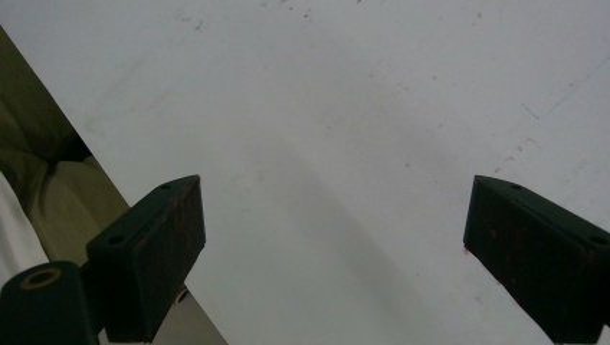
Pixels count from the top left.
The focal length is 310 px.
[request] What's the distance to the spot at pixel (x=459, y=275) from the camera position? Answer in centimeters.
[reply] Roughly 18.0 centimeters.
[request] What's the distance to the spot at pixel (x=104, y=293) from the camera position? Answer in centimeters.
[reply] Roughly 6.3 centimeters.
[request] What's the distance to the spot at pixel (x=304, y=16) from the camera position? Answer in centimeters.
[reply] Roughly 21.7 centimeters.
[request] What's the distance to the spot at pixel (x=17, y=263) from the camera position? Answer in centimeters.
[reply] Roughly 30.2 centimeters.
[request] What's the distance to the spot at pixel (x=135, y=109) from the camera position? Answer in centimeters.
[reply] Roughly 21.6 centimeters.
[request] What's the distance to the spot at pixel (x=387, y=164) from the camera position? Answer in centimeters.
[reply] Roughly 19.5 centimeters.
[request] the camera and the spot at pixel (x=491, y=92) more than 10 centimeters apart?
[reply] Yes.
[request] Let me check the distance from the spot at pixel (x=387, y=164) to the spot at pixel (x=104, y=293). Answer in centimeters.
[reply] Roughly 16.4 centimeters.
